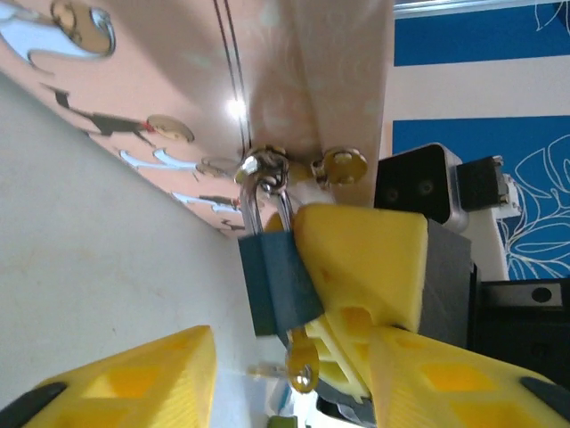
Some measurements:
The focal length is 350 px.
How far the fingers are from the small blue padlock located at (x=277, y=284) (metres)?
Roughly 0.019 metres.

